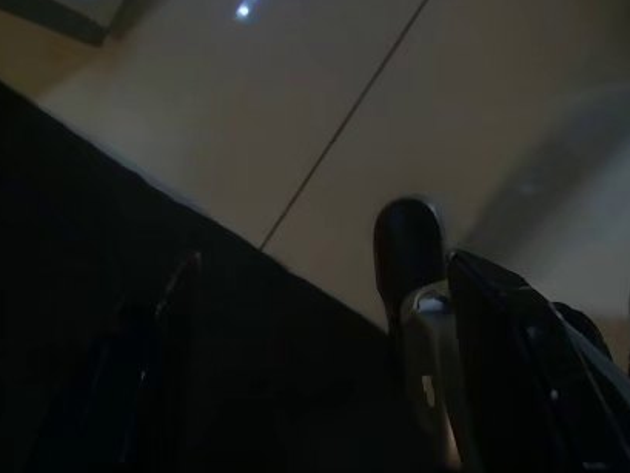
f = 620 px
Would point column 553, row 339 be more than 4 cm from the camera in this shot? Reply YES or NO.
YES.
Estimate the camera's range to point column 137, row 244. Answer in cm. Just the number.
64.0
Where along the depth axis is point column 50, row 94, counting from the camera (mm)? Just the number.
634
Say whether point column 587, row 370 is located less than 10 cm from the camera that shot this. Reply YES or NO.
YES.
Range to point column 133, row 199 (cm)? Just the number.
63.7
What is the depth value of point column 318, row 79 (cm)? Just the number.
63.8
